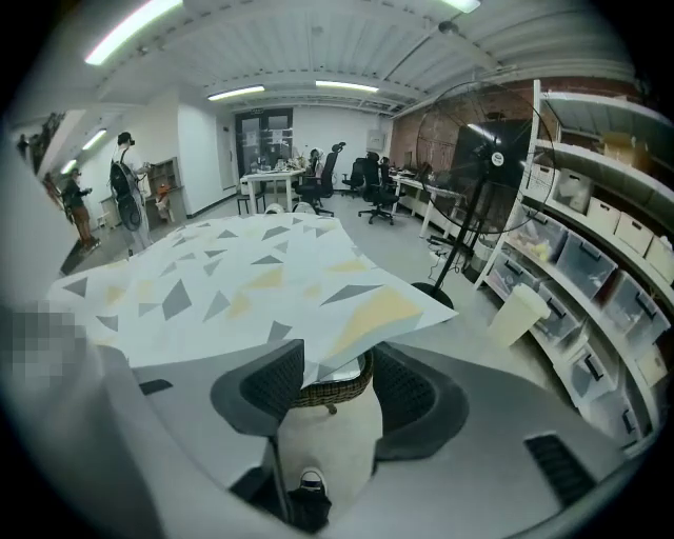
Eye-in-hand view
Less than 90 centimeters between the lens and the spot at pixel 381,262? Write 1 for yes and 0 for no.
0
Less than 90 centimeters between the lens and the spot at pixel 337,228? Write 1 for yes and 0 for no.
1
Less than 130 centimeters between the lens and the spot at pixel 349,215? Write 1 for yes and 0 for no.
0
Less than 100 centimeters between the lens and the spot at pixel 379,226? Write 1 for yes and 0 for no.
0
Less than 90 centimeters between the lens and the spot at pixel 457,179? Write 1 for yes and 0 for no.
0
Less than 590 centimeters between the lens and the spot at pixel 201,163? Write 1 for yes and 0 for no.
1
